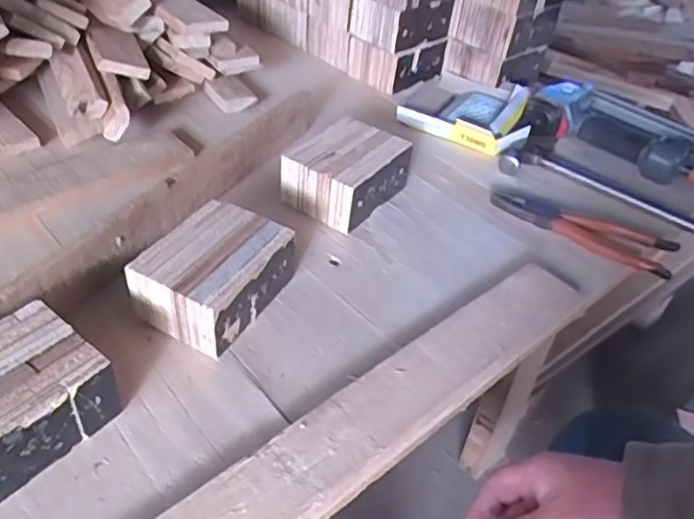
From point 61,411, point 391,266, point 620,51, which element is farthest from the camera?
point 620,51

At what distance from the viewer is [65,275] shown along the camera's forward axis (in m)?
0.515

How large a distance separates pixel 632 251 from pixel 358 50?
1.533ft

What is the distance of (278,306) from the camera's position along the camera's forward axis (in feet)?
1.887

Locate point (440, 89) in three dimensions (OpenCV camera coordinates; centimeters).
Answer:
(13.5, -24.6, 90.2)

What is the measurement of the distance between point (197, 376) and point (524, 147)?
0.504 m

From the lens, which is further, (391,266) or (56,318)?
(391,266)

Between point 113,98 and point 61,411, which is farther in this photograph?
point 113,98

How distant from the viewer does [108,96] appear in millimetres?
691

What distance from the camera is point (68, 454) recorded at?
44.0cm

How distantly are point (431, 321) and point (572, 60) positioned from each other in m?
0.898

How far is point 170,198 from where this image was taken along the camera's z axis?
0.601 meters

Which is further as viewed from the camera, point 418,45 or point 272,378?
point 418,45

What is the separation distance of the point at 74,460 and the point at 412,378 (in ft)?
0.846

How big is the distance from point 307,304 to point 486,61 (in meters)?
0.499

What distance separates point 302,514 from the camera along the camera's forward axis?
1.352ft

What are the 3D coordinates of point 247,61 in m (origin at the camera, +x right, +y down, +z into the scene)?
(-0.130, -0.259, 0.813)

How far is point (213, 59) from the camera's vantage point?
0.806 metres

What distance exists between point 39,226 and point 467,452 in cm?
83.1

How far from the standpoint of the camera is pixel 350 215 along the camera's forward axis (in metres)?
0.641

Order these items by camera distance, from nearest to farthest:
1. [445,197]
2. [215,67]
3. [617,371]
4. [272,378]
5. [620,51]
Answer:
[272,378]
[445,197]
[215,67]
[620,51]
[617,371]

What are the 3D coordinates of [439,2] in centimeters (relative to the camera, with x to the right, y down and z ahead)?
(12.7, -35.5, 86.0)

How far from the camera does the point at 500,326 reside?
1.831 feet
